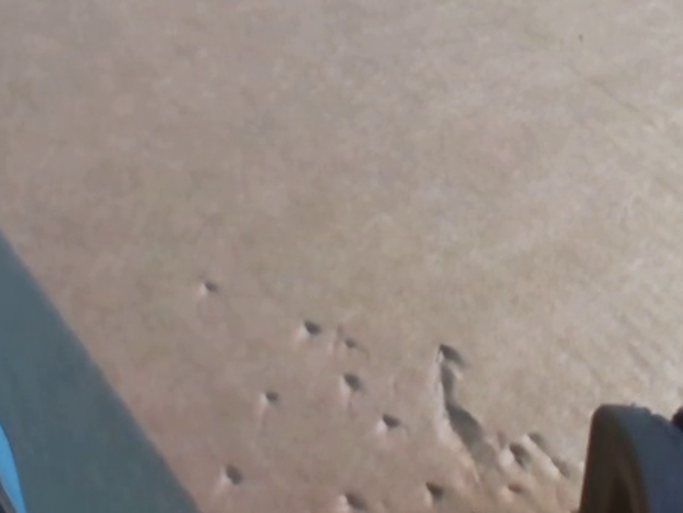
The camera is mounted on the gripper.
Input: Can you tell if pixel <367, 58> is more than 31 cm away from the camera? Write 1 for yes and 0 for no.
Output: 0
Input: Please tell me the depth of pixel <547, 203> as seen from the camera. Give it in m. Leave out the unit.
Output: 0.187
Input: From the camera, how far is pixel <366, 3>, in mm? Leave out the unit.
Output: 230
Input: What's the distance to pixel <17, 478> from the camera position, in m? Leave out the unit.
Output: 0.250
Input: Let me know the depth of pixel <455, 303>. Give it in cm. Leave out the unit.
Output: 16.7
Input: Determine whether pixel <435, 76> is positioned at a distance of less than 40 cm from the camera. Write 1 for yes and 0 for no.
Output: 1
